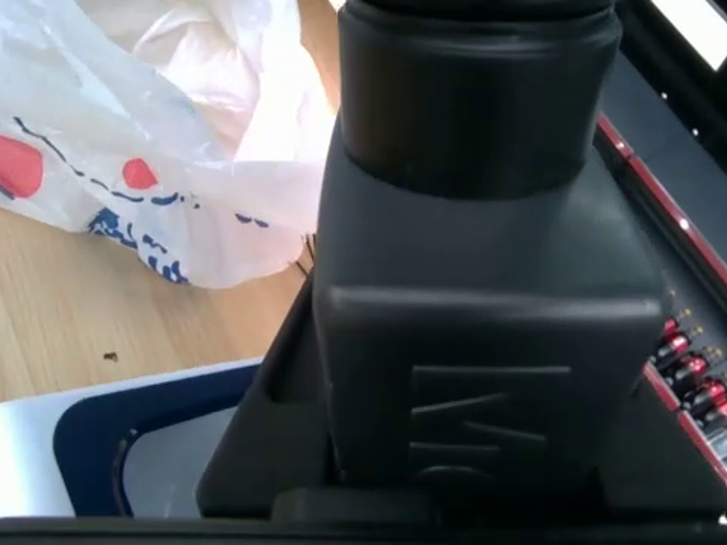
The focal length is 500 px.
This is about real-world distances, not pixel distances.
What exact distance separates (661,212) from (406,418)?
2.350 meters

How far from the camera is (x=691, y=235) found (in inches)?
75.62

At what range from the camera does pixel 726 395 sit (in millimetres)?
1788

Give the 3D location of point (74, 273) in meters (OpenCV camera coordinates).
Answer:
(-0.122, 0.000, 0.218)

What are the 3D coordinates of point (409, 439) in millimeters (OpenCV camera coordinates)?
(6, 22, 63)

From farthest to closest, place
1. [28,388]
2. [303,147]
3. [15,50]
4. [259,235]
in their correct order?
1. [303,147]
2. [259,235]
3. [28,388]
4. [15,50]

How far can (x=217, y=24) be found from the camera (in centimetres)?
32.3

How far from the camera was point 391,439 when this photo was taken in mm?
63

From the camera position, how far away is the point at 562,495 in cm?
7.0

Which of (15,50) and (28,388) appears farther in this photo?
(28,388)

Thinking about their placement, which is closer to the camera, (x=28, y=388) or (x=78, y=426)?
(x=78, y=426)

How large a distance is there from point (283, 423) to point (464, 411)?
0.095ft

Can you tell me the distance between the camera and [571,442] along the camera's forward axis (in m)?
0.062

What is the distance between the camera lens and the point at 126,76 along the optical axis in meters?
0.125

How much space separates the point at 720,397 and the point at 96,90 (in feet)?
7.453

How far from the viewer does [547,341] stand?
5.2 cm

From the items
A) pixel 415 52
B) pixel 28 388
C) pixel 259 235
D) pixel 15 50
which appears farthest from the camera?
pixel 259 235

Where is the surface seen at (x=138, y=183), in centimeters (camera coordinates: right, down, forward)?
(-8.7, -3.4, 19.8)

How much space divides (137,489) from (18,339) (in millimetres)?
106

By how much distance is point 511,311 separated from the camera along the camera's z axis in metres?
0.051

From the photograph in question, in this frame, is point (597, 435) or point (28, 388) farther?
point (28, 388)

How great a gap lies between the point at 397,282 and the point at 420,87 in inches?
0.87

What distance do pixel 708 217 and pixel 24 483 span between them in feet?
8.212
